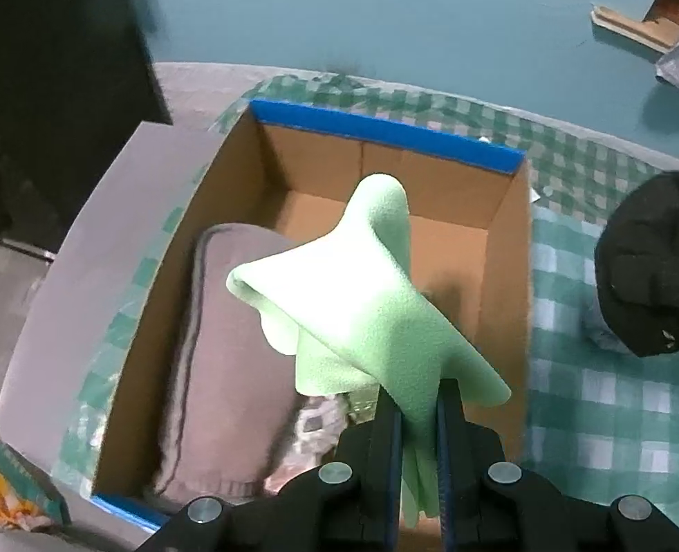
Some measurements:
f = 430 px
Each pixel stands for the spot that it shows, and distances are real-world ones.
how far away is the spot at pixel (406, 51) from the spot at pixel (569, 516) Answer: 912 mm
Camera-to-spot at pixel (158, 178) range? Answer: 419 mm
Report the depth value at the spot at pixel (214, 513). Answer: 67 mm
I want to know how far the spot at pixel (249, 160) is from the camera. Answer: 345 mm
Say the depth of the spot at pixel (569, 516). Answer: 56 mm
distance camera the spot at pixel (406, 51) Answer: 802 mm
